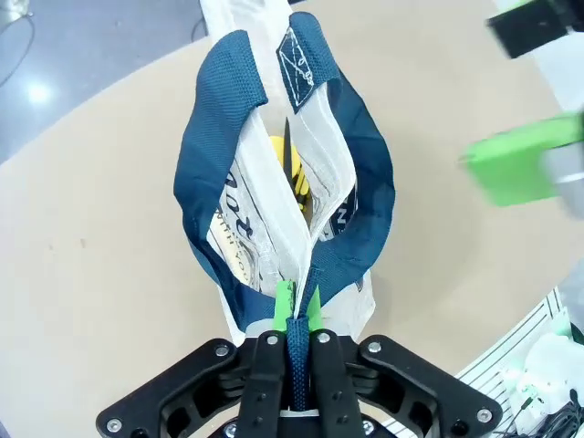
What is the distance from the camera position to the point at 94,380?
1.203 ft

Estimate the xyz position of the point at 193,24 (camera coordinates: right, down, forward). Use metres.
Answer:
(-0.460, -0.933, 1.313)

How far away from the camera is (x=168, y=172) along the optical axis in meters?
0.394

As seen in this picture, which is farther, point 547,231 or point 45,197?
point 547,231

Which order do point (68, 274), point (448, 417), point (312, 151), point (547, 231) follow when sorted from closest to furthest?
point (448, 417)
point (312, 151)
point (68, 274)
point (547, 231)

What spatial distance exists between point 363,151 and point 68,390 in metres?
0.499

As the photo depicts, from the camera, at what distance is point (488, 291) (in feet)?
1.340

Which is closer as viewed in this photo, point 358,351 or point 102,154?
point 358,351

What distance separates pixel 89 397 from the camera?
36.4 cm

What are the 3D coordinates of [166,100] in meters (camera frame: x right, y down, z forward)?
(-0.167, -0.163, 0.400)

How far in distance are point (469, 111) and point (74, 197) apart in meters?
0.580

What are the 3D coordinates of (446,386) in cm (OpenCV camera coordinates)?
(4.4, 4.7, 7.9)

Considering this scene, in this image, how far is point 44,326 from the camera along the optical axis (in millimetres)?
366

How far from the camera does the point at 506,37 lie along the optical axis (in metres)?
0.102

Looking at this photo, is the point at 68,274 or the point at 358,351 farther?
the point at 68,274

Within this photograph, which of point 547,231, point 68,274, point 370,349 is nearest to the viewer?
point 370,349

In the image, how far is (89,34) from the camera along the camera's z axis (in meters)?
1.286

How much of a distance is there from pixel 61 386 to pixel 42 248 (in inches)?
8.12

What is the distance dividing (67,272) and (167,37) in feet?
4.409

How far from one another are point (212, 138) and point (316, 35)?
60 millimetres

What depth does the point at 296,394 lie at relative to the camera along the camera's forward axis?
96 mm

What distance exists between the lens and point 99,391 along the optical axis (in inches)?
14.41
